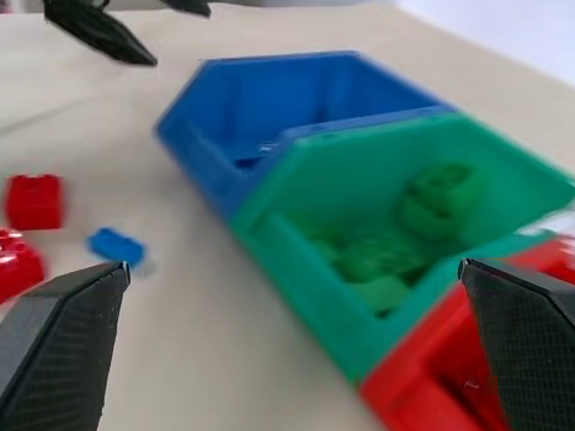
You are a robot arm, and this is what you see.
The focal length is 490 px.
Okay, the spot at x=195, y=131 versus the spot at x=541, y=288: which one's closer to the camera? the spot at x=541, y=288
Checking: how far is the spot at x=121, y=60 from my camera right now (cm)? Roughly is fine. around 35 cm
Guess how far the spot at x=393, y=14 is from the lens. (Unit: cm) Roughly is fine. around 86 cm
How long would a straight line from the spot at x=393, y=14 to the spot at x=537, y=280 be (cm)? Roughly is fine. around 87 cm
The spot at x=499, y=355 is how far from the camera (cm)? Roughly is fine. around 9 cm
What is the distance between the camera and the spot at x=398, y=372 (cm)? Roughly is fine. around 20 cm
How far away from the viewer does the spot at x=537, y=280 sit (cm)? Roughly is fine. around 8 cm
The spot at x=499, y=355 and the spot at x=121, y=60: distance (cm)? Roughly is fine. around 34 cm
